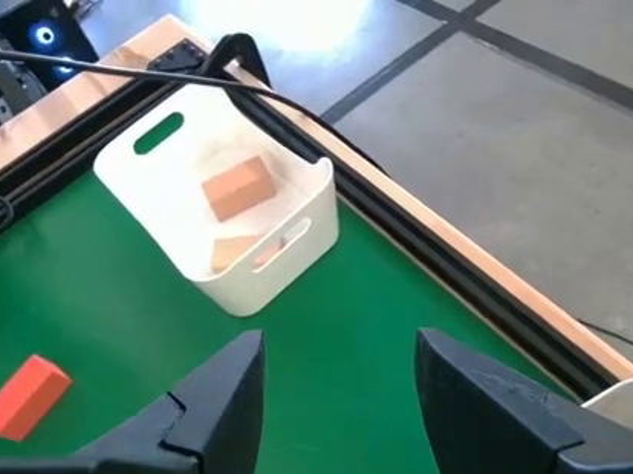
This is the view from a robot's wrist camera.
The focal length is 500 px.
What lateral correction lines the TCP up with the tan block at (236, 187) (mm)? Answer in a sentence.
Measured sideways from the fingers, the position of the tan block at (236, 187) is 71 millimeters to the left.

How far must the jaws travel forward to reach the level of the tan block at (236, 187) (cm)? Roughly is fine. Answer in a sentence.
Ignoring sideways offset, the tan block at (236, 187) is ahead of the fingertips along the gripper's axis by 35 centimeters.

